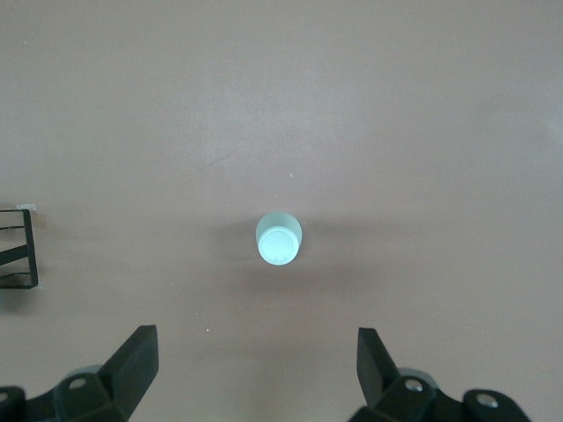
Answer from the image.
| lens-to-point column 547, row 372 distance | 23.4 inches |
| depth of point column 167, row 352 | 23.1 inches |
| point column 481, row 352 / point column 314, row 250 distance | 13.7 inches |
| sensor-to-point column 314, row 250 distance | 22.1 inches |
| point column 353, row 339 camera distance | 23.0 inches |
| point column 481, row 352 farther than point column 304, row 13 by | 3.1 inches |
